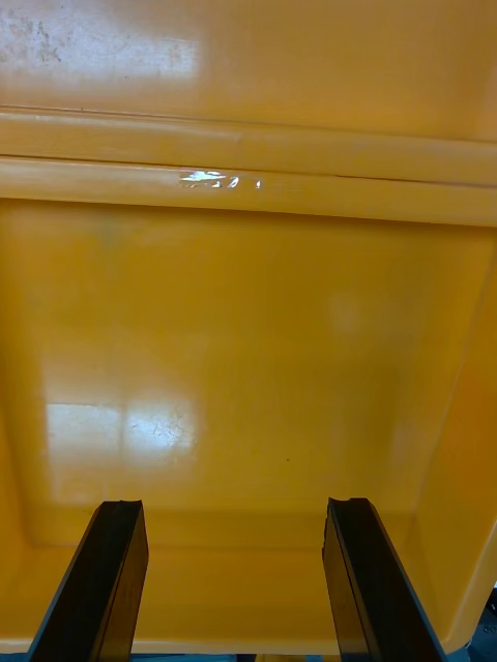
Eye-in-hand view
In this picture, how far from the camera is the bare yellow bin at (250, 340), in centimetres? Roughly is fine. 25 cm
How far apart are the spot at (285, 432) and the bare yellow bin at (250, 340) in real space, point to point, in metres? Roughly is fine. 0.07 m
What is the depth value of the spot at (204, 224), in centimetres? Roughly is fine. 22 cm
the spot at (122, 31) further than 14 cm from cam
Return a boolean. true
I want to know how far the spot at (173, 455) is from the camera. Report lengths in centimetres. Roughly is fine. 28 cm
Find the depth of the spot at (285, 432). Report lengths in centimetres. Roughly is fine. 28 cm
